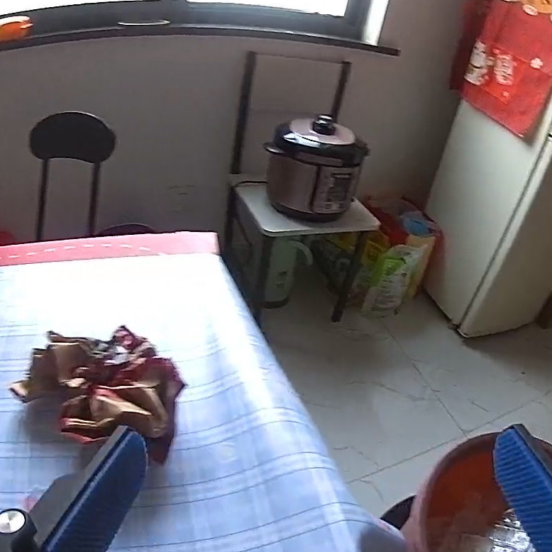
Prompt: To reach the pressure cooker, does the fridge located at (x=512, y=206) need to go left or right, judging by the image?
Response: left

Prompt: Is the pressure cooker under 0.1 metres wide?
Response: no

